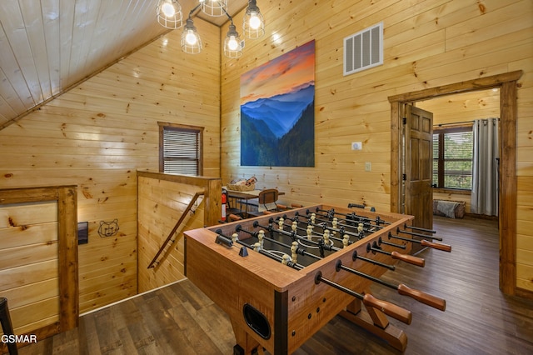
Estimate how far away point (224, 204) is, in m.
2.86
